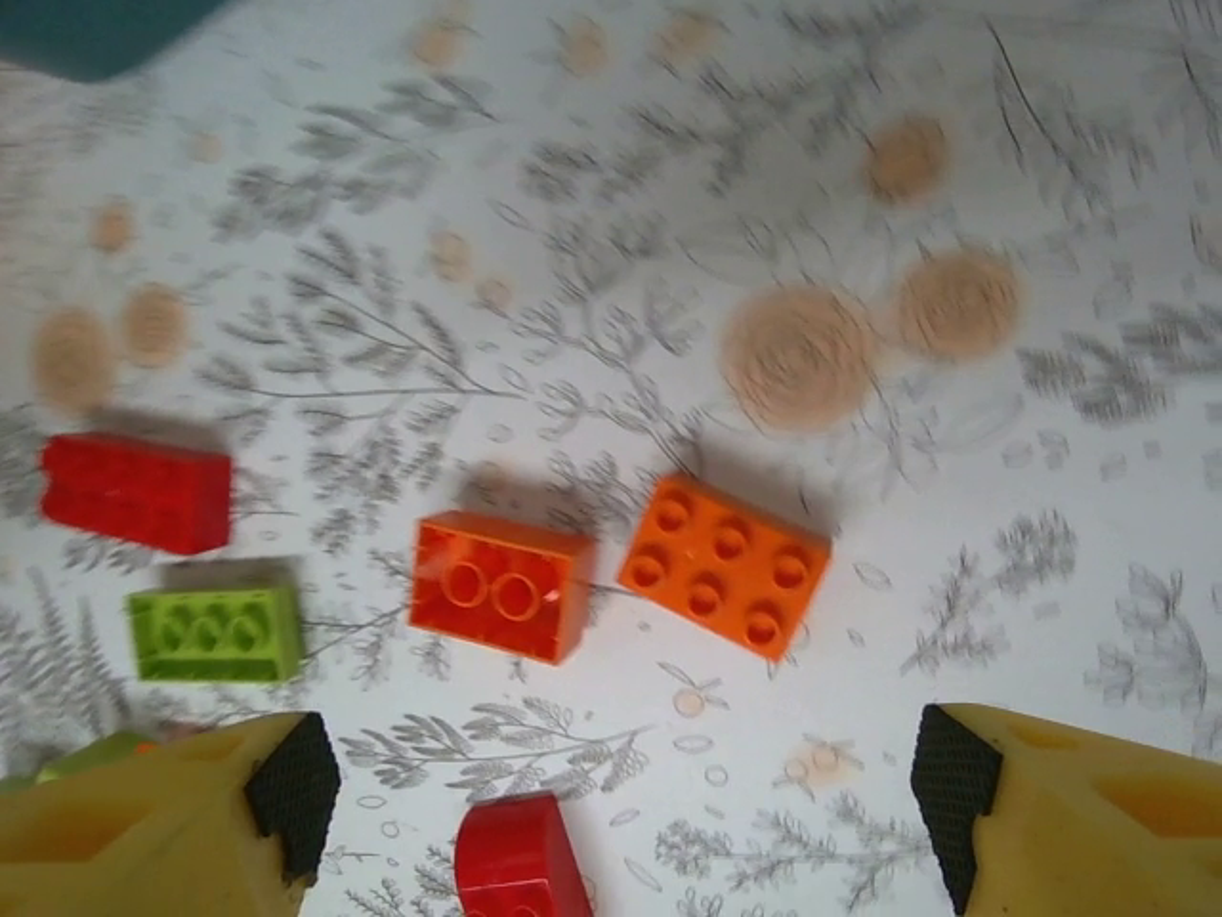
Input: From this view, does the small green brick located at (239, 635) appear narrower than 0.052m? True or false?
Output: true
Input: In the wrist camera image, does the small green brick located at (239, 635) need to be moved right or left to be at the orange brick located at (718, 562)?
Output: right
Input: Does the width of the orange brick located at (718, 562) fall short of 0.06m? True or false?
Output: true
